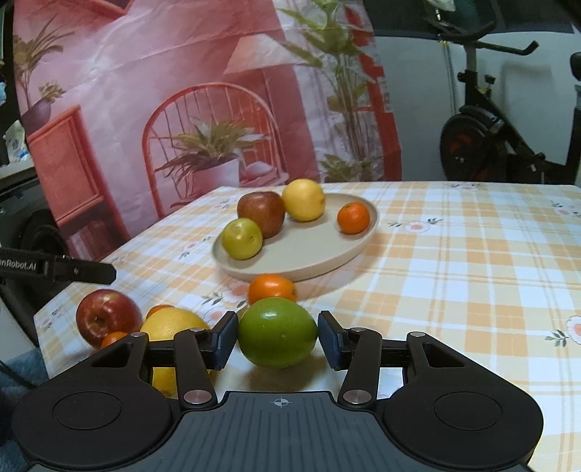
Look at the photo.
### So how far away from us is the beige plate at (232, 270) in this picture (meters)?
0.258 m

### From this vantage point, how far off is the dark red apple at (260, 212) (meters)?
0.322 m

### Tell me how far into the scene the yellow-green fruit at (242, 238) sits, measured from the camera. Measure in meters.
0.297 m

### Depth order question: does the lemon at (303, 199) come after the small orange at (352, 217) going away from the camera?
Yes

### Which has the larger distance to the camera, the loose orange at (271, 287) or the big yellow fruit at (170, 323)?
The loose orange

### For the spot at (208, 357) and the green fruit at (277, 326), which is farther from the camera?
The green fruit at (277, 326)

